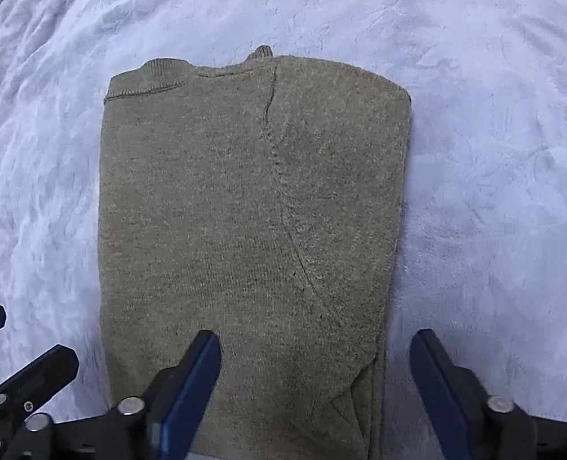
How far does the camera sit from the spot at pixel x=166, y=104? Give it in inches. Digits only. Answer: 9.9
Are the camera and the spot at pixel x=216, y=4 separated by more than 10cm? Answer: Yes
